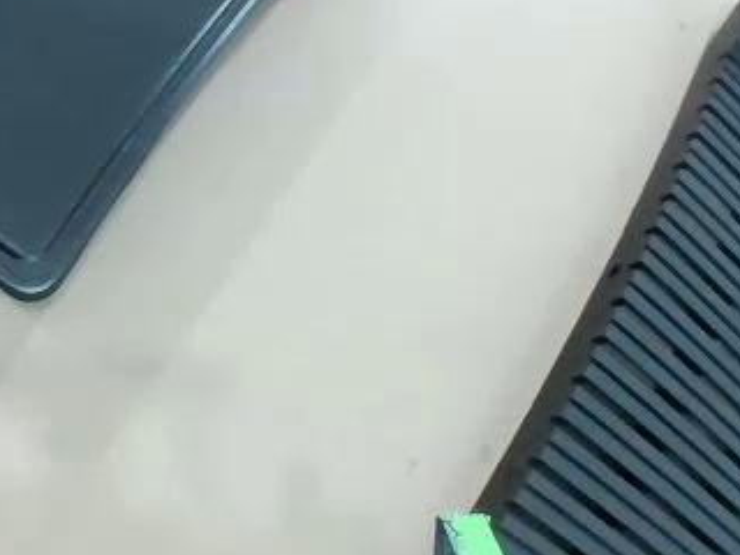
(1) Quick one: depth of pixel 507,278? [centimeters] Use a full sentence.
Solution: The scene depth at pixel 507,278 is 29 cm.
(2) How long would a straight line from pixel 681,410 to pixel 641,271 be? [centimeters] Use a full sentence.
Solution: distance from pixel 681,410 to pixel 641,271 is roughly 5 cm
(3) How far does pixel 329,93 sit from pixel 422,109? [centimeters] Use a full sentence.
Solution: The direct distance between pixel 422,109 and pixel 329,93 works out to 3 cm.
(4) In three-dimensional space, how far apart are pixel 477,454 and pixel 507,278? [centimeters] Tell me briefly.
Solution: Straight-line distance, pixel 477,454 to pixel 507,278: 6 cm.
